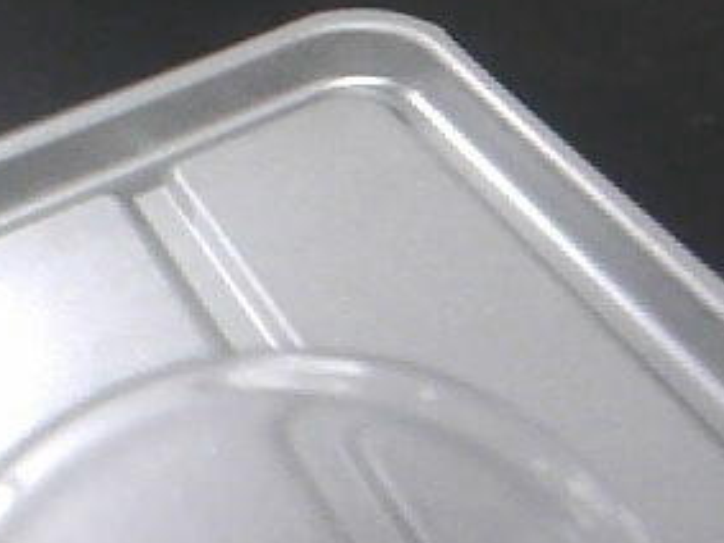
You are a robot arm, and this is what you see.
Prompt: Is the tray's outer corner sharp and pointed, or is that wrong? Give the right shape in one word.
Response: Rounded

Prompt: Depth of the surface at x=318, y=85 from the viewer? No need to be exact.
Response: about 21 centimetres

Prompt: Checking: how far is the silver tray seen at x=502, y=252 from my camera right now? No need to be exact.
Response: about 18 centimetres

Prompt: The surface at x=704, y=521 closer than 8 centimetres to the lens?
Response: no

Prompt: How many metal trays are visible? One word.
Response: One

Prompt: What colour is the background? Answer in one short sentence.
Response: The background is black.

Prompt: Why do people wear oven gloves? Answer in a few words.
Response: To protect hands from heat

